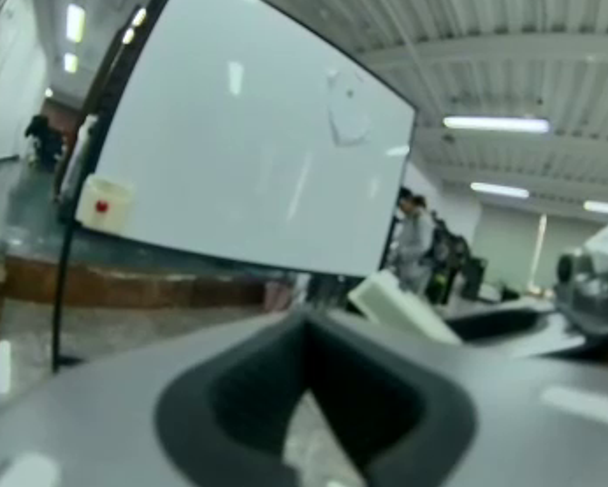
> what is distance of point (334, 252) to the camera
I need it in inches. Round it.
44 inches
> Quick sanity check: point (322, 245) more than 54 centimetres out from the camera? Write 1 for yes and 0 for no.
1
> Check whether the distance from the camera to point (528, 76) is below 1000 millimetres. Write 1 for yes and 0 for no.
0
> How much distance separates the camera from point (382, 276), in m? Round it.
0.17 metres
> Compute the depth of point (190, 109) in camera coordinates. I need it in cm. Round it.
68 centimetres
